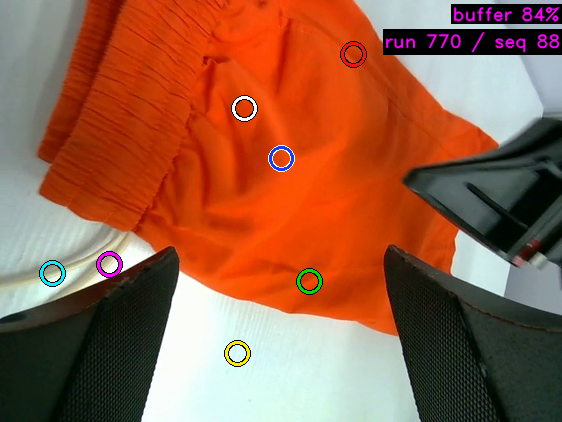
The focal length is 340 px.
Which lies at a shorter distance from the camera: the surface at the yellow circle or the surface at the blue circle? The surface at the blue circle
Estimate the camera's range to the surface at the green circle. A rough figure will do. About 31 cm
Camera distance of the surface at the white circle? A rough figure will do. About 23 cm
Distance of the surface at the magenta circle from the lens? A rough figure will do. About 21 cm
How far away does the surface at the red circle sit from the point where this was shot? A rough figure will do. About 31 cm
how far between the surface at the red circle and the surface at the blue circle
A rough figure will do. About 13 cm
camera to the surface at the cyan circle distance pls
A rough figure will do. About 19 cm
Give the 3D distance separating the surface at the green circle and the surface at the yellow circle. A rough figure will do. About 9 cm
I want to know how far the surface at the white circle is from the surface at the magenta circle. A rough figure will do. About 13 cm
